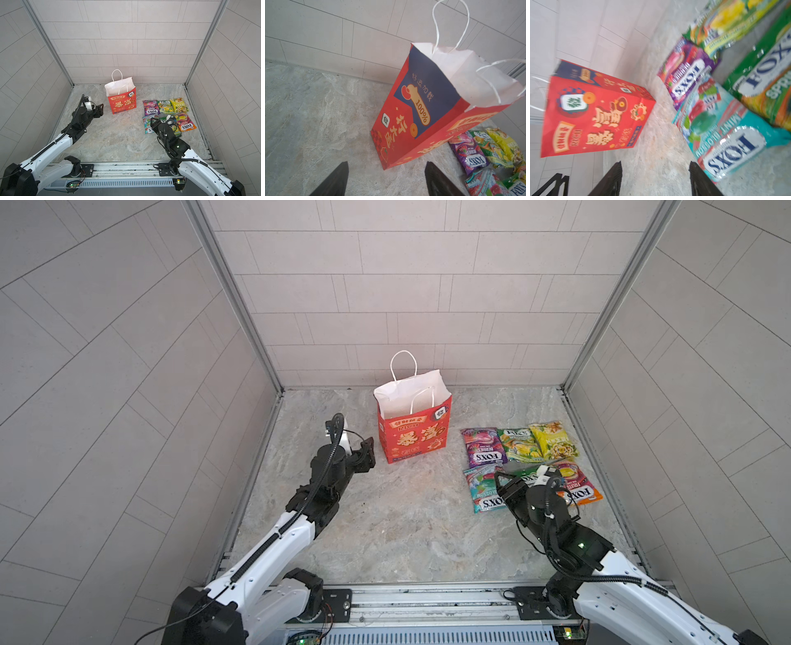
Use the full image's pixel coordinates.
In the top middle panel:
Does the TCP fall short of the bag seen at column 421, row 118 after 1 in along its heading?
Yes.

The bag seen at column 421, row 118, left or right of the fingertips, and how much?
I'd say 4.8 cm to the right.

